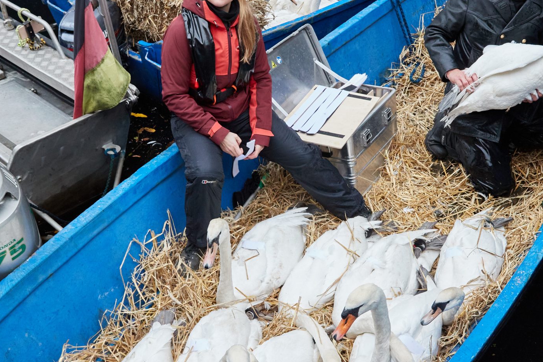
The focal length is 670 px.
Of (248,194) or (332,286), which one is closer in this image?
(332,286)

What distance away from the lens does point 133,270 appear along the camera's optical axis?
4043mm

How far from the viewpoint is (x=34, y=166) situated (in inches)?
174

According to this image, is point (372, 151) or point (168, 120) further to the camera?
point (168, 120)

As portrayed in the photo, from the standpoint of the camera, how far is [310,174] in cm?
431

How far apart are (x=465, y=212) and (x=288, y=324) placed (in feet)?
5.23

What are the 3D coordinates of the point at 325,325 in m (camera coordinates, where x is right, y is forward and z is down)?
(0.31, 3.75, 0.82)

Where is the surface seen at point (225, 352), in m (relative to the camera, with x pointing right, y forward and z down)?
(-0.21, 3.09, 0.79)

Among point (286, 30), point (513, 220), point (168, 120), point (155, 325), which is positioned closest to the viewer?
point (155, 325)

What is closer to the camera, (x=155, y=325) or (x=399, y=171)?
(x=155, y=325)

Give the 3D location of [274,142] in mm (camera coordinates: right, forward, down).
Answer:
(26, 4288, -246)

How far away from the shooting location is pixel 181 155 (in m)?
4.12

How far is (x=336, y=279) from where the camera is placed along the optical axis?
3.91m

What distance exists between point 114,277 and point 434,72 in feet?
11.7

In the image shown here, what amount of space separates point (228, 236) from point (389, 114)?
1895mm

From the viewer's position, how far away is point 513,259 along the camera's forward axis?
160 inches

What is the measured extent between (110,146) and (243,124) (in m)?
1.03

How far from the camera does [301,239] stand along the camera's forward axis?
13.9ft

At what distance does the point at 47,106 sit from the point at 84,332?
207 cm

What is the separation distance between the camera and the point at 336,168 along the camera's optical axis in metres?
4.51

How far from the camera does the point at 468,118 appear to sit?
178 inches

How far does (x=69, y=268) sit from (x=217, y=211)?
0.91 m

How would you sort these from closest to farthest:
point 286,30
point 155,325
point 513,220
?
point 155,325 → point 513,220 → point 286,30
